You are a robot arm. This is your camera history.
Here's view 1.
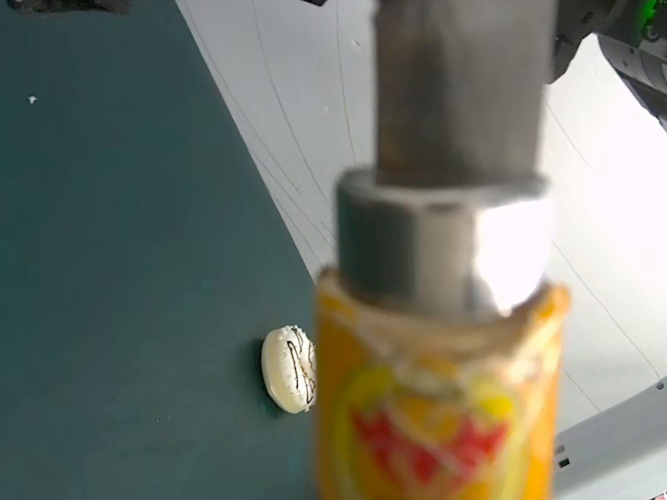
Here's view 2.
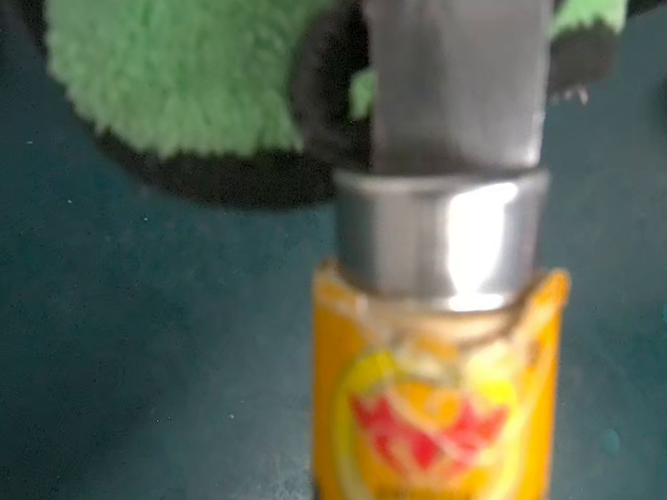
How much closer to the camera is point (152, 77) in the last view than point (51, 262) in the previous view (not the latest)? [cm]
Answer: 21.2 centimeters
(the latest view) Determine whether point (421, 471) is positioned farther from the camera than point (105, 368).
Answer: no
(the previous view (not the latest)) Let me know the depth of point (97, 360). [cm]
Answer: ~28.0 centimeters
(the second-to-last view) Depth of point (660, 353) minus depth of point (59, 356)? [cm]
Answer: ~35.8 centimeters
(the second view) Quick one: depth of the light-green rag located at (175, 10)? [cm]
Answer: ~6.1 centimeters
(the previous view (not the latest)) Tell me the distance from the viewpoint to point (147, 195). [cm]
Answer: ~37.3 centimeters
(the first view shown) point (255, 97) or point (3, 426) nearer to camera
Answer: point (3, 426)
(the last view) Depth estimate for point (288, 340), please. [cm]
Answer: ~19.7 centimeters
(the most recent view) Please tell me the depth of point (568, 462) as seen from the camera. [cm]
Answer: ~22.1 centimeters
